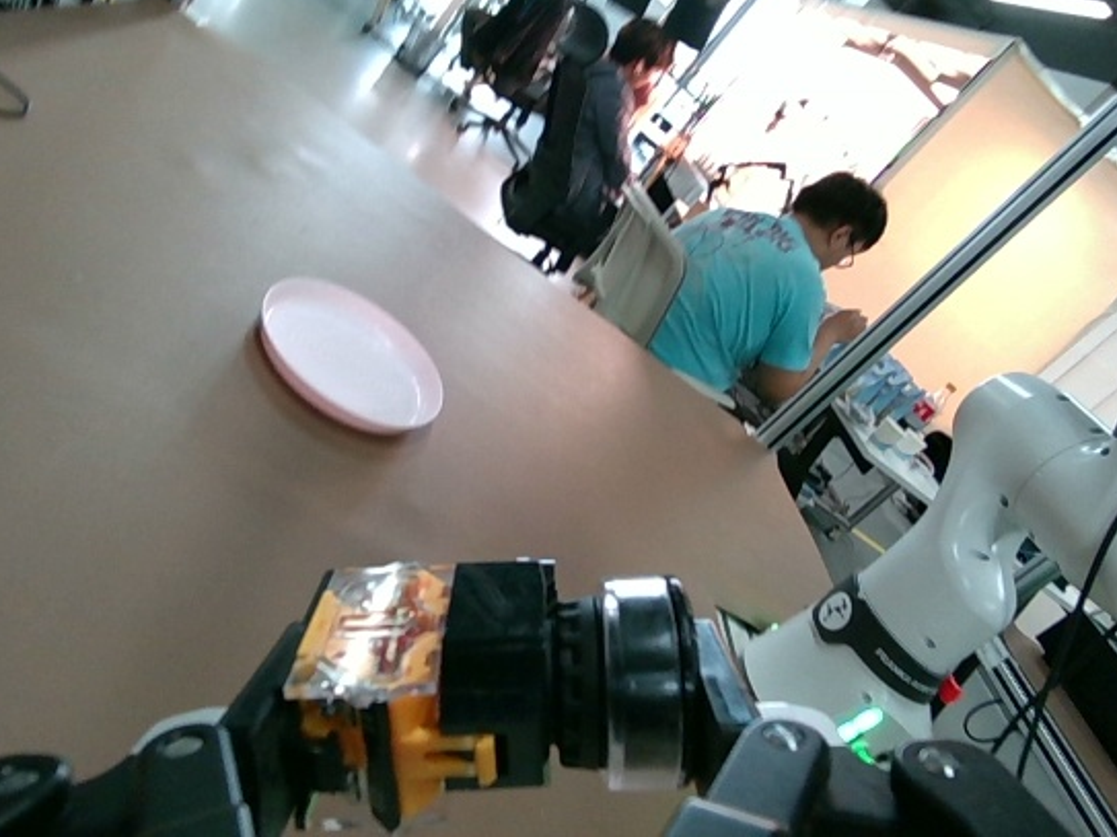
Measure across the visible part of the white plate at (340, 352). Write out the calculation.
Real size: about 18.6 cm
Edges: (263, 308), (439, 409)
Size in the image = sqrt((439 - 263)^2 + (409 - 308)^2) = 203 px
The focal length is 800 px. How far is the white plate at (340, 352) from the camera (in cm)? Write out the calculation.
Depth = focal length * real size / size in the image = 800 * 18.6 / 203 = 73.3 cm
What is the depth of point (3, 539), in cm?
40.9
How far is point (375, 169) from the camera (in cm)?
121.8
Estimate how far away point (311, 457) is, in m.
0.618
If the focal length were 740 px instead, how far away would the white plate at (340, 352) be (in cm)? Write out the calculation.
Depth = focal length * real size / size in the image = 740 * 18.6 / 203 = 67.8 cm
